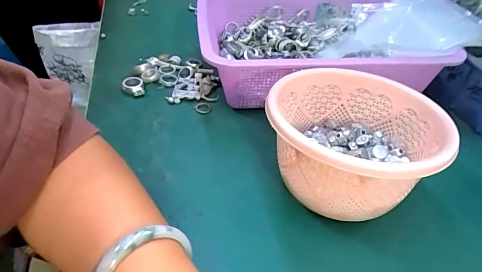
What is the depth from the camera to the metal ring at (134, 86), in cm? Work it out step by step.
Edges: (121, 86), (144, 86)
Physical span parallel to the image plane ≈ 2.9 cm
Span in pixels = 144 - 121 = 23 px
Focal length ≈ 360 px
Depth = focal length · physical span / span in pixels = 360 · 2.9 / 23 = 45.4 cm
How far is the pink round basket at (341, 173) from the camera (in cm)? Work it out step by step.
Edges: (276, 144), (459, 144)
Physical span parallel to the image plane ≈ 16.3 cm
Span in pixels = 459 - 276 = 183 px
Depth = focal length · physical span / span in pixels = 360 · 16.3 / 183 = 32.1 cm
